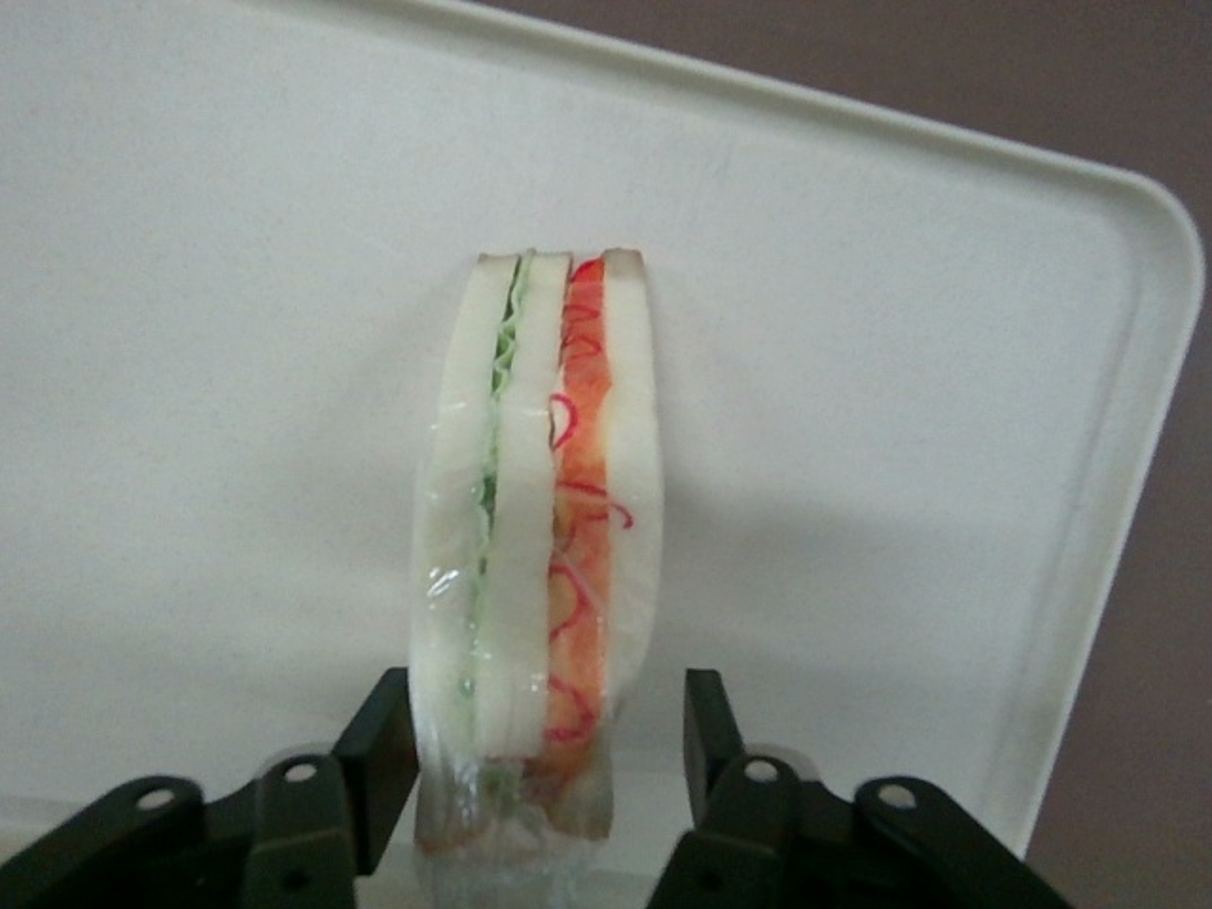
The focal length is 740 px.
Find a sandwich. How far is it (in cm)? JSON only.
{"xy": [540, 606], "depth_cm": 13.4}
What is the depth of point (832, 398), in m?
0.222
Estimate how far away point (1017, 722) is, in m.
0.245
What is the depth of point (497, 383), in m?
0.148
